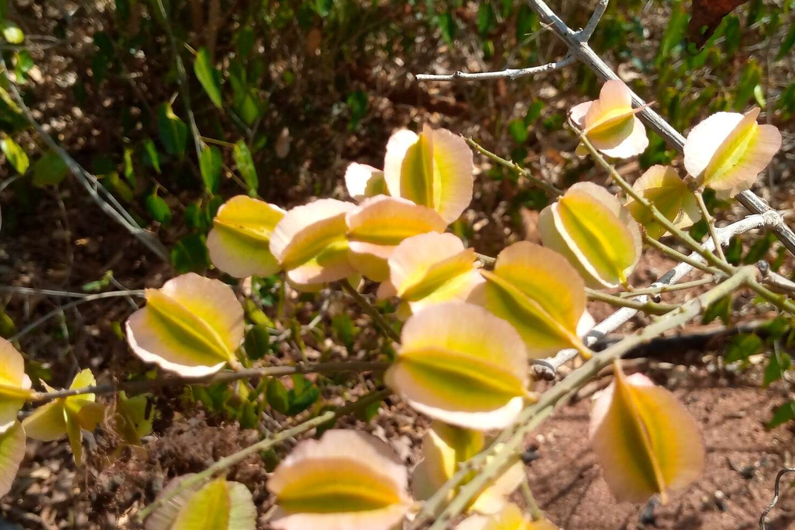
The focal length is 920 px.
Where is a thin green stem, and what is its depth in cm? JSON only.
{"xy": [215, 378], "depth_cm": 18.8}
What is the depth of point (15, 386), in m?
0.20
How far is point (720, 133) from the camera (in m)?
0.25
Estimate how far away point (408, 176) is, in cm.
21.5
